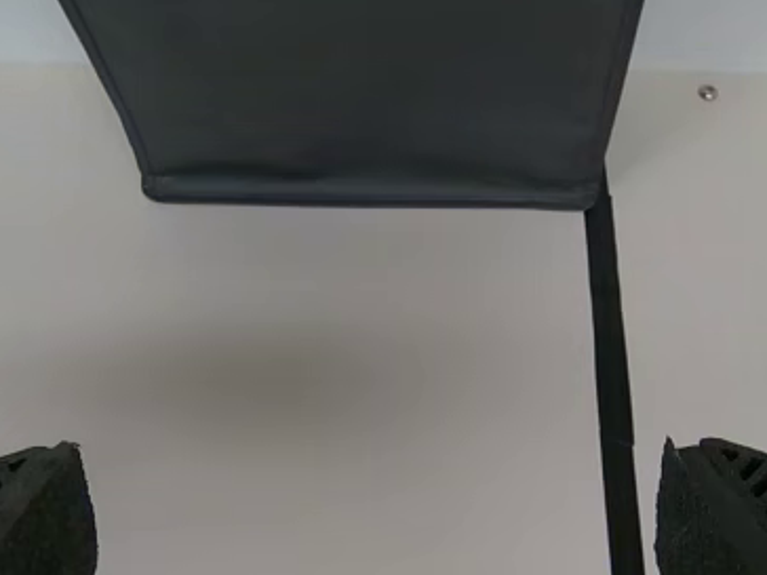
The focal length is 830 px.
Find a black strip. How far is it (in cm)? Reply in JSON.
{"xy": [610, 354], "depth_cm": 49.4}
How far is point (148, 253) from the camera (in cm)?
51.9
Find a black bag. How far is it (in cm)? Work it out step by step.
Position in the image: (310, 55)
Endpoints: (91, 57), (626, 57)
Span in the image = 626 - 91 = 535 px
Real span ≈ 28.6 cm
Depth = focal length · real span / span in the image = 830 · 28.6 / 535 = 44.4 cm
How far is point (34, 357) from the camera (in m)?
0.49
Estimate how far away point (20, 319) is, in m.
0.50
